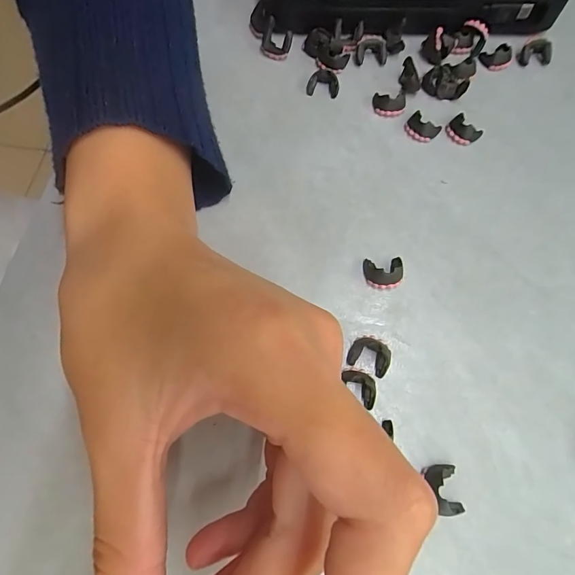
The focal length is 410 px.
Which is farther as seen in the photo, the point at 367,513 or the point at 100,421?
the point at 100,421

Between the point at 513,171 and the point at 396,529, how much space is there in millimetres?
179

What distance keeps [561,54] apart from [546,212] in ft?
0.315

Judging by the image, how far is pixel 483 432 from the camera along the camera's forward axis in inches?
5.90

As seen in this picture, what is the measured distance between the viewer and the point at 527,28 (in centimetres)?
22.0

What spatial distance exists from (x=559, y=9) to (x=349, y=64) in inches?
4.50

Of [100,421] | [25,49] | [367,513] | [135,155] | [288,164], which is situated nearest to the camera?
[367,513]

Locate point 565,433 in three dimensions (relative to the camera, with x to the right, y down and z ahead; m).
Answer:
(0.103, 0.054, 0.150)

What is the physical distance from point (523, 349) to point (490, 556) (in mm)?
75

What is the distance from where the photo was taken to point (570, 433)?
0.150m

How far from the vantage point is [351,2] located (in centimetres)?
20.5

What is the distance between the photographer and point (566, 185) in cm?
19.2

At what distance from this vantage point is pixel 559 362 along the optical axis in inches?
6.31

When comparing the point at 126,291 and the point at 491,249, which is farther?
the point at 491,249

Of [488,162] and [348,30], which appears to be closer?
[488,162]

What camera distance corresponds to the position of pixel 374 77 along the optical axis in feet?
0.693

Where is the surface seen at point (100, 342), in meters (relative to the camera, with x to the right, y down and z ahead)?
(-0.047, 0.014, 0.102)

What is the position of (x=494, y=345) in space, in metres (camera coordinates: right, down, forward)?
(0.083, 0.023, 0.163)

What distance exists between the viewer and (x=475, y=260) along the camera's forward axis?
0.177 metres

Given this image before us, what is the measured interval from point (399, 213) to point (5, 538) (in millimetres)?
190

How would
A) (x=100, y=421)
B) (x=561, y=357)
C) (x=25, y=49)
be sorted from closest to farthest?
(x=100, y=421), (x=561, y=357), (x=25, y=49)

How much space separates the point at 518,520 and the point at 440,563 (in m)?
0.031

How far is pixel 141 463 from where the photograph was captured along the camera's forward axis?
0.097 metres
